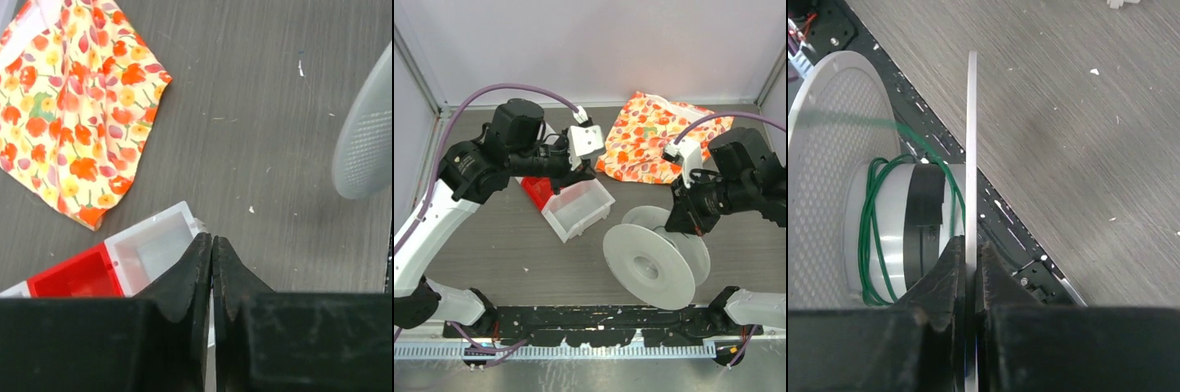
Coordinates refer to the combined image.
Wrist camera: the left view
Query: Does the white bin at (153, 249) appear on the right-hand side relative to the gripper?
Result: no
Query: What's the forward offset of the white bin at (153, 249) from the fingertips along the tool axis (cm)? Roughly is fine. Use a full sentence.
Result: The fingertips would draw even with the white bin at (153, 249) after a forward move of 20 cm.
